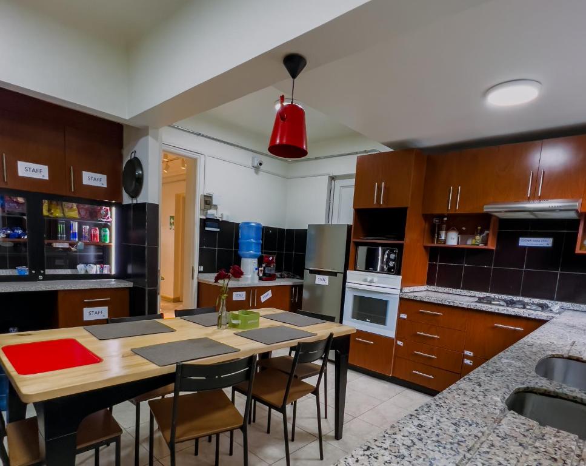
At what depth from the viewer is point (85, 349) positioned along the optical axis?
1.35 metres

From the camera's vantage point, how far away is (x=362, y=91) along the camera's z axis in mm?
2109

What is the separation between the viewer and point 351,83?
6.61ft

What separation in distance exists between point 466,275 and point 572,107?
1657 mm

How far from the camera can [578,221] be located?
2.56 m

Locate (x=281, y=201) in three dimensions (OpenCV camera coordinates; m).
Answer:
(-0.18, -0.49, 4.72)

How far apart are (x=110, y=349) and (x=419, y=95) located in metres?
2.39

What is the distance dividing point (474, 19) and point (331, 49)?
0.66 meters

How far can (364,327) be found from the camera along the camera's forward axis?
10.4ft

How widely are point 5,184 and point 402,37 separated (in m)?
3.03

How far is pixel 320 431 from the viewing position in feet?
6.34

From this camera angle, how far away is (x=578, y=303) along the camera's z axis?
255 cm

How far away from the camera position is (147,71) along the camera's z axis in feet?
7.52

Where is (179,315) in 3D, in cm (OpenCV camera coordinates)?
(-82, 59, 215)

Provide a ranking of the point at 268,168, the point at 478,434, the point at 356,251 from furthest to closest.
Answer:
the point at 268,168 > the point at 356,251 > the point at 478,434

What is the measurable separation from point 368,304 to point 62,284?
9.37 feet

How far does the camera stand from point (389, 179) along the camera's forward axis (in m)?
3.08

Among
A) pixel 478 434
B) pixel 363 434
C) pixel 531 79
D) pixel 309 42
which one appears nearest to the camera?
pixel 478 434

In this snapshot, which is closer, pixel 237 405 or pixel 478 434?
pixel 478 434

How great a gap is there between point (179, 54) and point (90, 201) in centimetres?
175

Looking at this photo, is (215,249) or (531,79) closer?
(531,79)

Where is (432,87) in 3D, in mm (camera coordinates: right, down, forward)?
(925, -959, 1987)

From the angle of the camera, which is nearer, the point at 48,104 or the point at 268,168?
the point at 48,104
